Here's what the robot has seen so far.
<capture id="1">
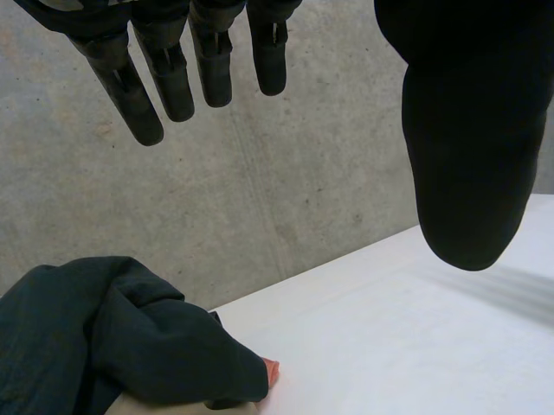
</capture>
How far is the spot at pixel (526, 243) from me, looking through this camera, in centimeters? 59.3
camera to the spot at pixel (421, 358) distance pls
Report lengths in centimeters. 39.5
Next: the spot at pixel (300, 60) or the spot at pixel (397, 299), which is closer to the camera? spot at pixel (397, 299)
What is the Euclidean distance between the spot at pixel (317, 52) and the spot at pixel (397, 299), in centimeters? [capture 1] 54.1
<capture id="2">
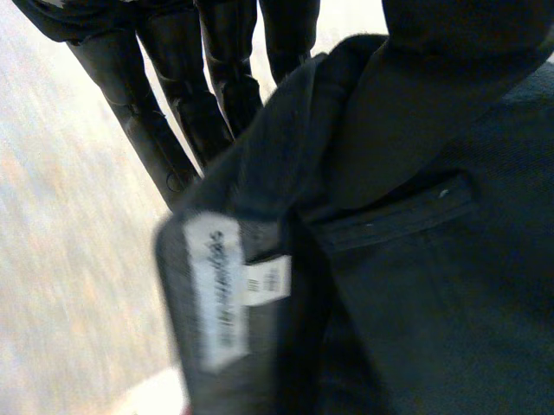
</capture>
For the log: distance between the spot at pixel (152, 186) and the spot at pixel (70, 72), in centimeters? 24.2
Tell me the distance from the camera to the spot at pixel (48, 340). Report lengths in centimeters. 56.0
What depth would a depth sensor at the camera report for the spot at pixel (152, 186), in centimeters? 62.5
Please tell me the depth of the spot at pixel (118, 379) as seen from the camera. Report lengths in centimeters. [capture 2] 59.0
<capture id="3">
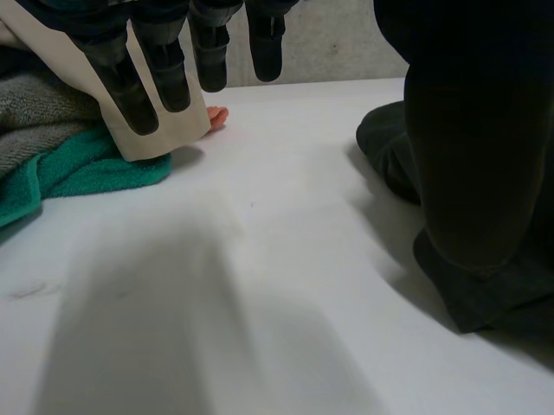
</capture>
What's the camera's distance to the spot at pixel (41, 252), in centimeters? 21.9
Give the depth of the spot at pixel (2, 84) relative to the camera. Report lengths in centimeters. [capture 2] 55.8
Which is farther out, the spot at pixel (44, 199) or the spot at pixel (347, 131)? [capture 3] spot at pixel (347, 131)
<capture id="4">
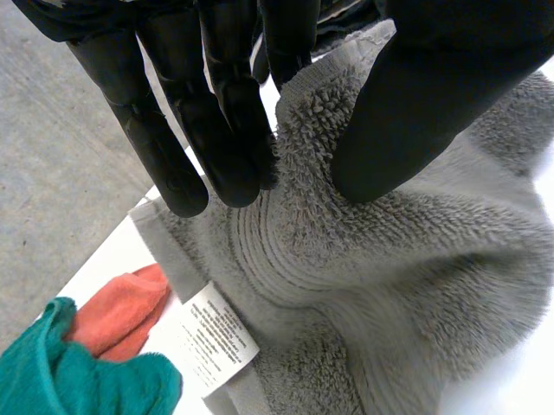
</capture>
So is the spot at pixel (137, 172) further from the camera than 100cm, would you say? no
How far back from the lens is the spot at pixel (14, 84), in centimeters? 55.2
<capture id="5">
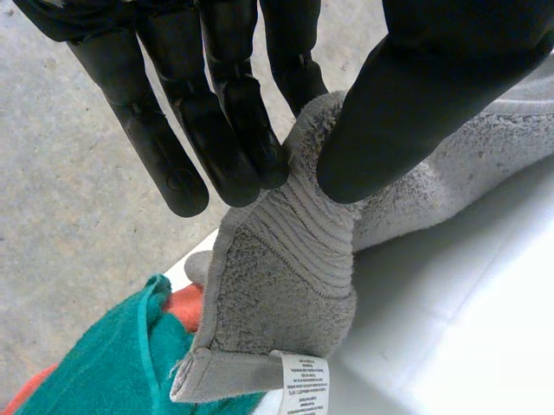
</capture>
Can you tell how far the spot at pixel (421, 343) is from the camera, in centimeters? 22.1
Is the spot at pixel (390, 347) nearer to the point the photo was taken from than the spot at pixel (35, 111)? yes
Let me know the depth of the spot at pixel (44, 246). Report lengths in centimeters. 56.7
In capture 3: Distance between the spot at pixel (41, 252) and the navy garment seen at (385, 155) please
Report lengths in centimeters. 26.8
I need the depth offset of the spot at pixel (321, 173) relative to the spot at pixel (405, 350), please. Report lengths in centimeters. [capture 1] 35.7
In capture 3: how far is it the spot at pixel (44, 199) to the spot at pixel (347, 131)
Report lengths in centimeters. 34.2
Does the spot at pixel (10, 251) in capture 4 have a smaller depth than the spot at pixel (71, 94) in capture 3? no
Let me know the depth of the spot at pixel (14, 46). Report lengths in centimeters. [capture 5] 53.7
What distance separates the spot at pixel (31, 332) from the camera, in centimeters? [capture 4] 34.4
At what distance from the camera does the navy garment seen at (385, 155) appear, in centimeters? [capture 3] 29.2
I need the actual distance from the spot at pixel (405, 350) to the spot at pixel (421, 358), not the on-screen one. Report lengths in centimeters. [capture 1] 2.3
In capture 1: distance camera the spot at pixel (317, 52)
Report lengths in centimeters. 74.5
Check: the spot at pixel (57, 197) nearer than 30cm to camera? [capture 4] no
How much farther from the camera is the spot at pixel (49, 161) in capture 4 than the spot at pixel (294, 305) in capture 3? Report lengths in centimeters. 40.1
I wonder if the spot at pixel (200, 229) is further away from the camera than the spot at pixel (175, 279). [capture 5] yes
